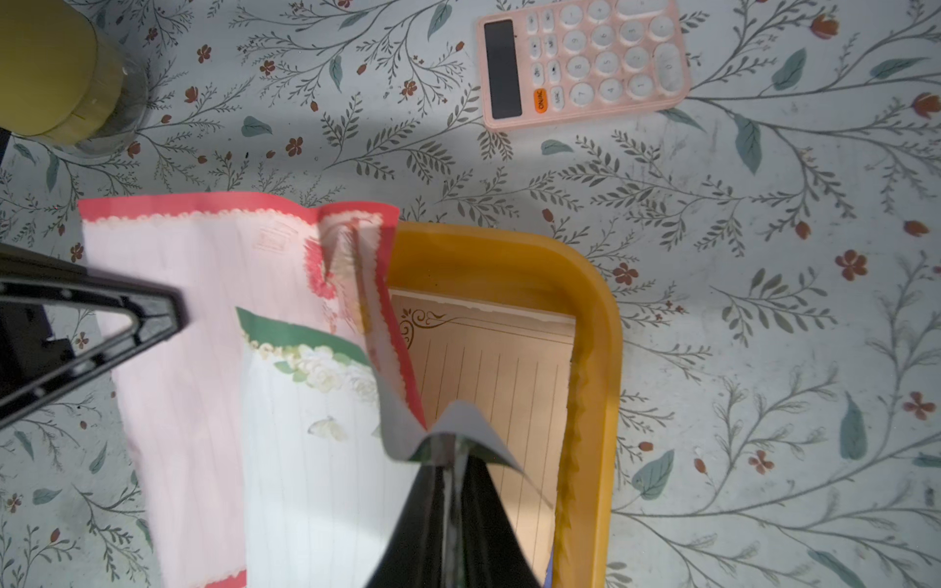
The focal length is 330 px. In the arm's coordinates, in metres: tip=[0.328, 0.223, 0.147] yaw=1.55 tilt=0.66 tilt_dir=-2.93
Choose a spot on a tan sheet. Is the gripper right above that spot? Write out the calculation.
Tan sheet: pixel (499, 386)
Going straight down, the gripper lands at: (492, 408)
Gap right in the image: about 0.005 m
Gap up in the image: about 0.013 m
Image right, in the arm's axes = (cos(yaw), sin(yaw)) = (cos(1.55), sin(1.55)) = (0.021, 1.000)
Image up, in the arm's axes = (-sin(yaw), cos(yaw)) = (-1.000, 0.021)
Move = gap right * image right + gap up * image up = 0.005 * (0.021, 1.000) + 0.013 * (-1.000, 0.021) = (-0.013, 0.005) m
Target = tip + move = (0.328, 0.223) + (-0.013, 0.005) = (0.315, 0.228) m
Length of the move = sqrt((-0.013)^2 + 0.005^2) = 0.014 m
Lined up (within 0.02 m)? 0.014 < 0.02, so yes
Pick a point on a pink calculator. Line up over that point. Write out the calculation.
Pink calculator: pixel (585, 61)
Going straight down, the gripper lands at: (492, 408)
Gap right in the image: about 0.068 m
Gap up in the image: about 0.224 m
Image right, in the arm's axes = (cos(yaw), sin(yaw)) = (cos(1.55), sin(1.55)) = (0.021, 1.000)
Image up, in the arm's axes = (-sin(yaw), cos(yaw)) = (-1.000, 0.021)
Move = gap right * image right + gap up * image up = 0.068 * (0.021, 1.000) + 0.224 * (-1.000, 0.021) = (-0.223, 0.073) m
Target = tip + move = (0.328, 0.223) + (-0.223, 0.073) = (0.105, 0.296) m
Length of the move = sqrt((-0.223)^2 + 0.073^2) = 0.235 m
Lined up before moving (within 0.02 m)? 0.235 >= 0.02, so no
